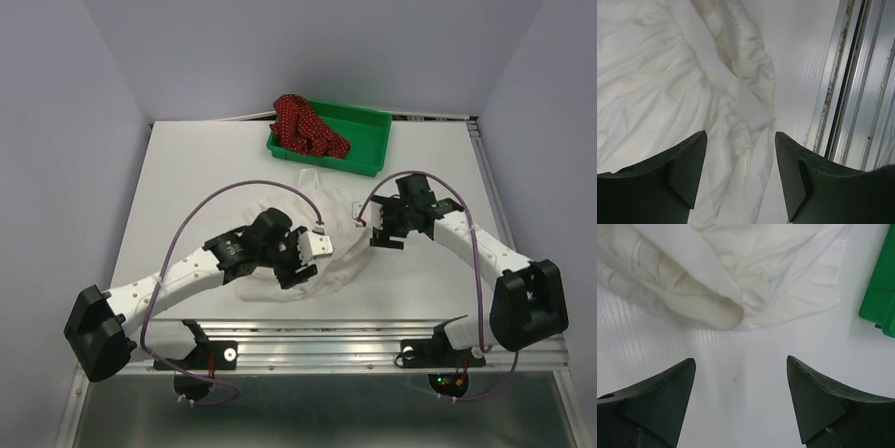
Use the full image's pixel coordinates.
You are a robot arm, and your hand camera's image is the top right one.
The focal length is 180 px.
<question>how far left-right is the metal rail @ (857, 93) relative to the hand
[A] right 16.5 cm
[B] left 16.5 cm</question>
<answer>[A] right 16.5 cm</answer>
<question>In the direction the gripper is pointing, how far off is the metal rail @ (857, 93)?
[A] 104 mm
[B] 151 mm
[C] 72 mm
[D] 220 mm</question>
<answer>[A] 104 mm</answer>
